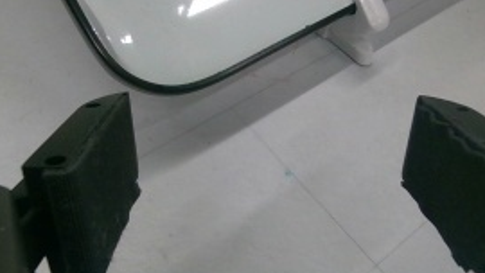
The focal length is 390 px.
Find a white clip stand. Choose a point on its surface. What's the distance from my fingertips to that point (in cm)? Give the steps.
Where the fingertips would meet: pixel (265, 139), depth ≈ 10.8 cm
White clip stand: pixel (349, 33), depth ≈ 19.0 cm
Forward = object depth − fingertip depth = 19.0 − 10.8 = 8.2 cm
Right of the fingertips ≈ 4.5 cm
Down from the fingertips ≈ -5.6 cm
Straight-line distance = √(forward² + right² + down²) = √(8.2² + 4.5² + (-5.6)²) = 10.9 cm
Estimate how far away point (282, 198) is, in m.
0.158
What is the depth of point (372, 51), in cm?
19.8
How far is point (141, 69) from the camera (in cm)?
13.9
